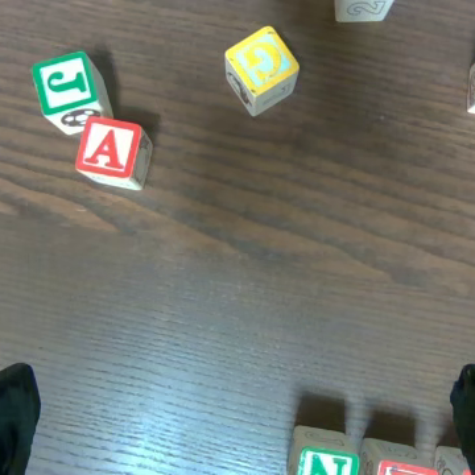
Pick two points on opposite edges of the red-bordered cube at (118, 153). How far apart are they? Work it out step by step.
Real span ≈ 3.6 cm
Endpoints: (81, 145), (149, 160)
Span in the image = √((149 − 81)² + (160 − 145)²) = 70 px
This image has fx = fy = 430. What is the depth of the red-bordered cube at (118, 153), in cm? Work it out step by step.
Distance = focal length × real span / span in the image = 430 × 3.6 / 70 = 22.1 cm
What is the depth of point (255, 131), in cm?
25.5
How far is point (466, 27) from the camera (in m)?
0.260
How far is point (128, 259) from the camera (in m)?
0.249
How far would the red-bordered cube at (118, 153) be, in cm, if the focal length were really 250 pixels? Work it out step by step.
Distance = focal length × real span / span in the image = 250 × 3.6 / 70 = 12.9 cm
